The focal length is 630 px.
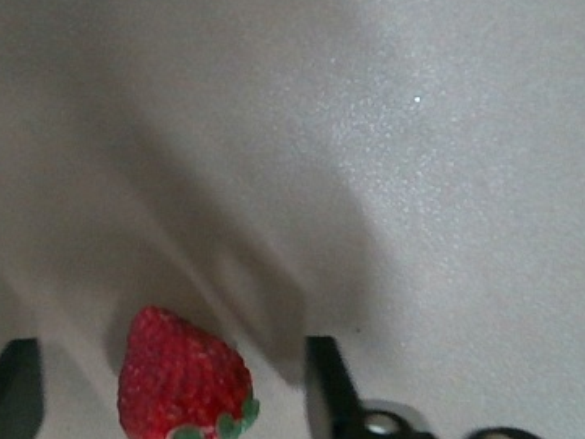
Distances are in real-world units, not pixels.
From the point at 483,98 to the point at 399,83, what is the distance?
0.019 metres

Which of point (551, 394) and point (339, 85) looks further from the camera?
point (551, 394)

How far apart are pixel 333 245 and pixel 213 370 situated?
4.0 cm

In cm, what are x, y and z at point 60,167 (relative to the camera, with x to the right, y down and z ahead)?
(-5.3, -1.2, 13.8)

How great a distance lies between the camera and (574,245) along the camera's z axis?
0.157m

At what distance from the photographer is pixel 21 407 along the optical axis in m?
0.137

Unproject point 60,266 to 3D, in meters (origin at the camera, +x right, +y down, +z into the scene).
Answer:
(-0.055, 0.011, 0.146)

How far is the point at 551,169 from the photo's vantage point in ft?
0.493

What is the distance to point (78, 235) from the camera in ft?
0.472

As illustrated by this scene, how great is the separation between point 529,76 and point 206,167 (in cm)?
7.4

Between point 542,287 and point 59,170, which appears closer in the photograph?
point 59,170

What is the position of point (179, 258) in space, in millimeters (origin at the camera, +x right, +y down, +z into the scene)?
(-27, 9, 148)

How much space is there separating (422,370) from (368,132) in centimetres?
6.2

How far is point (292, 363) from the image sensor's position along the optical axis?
16.0cm

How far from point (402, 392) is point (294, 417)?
28 millimetres

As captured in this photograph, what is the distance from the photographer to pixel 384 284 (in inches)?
6.10

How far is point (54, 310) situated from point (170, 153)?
0.049 metres

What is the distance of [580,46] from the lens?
0.142 m

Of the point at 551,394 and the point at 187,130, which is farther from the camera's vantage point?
the point at 551,394

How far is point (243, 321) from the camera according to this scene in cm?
15.5

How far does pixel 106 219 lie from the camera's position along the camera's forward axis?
0.471 feet
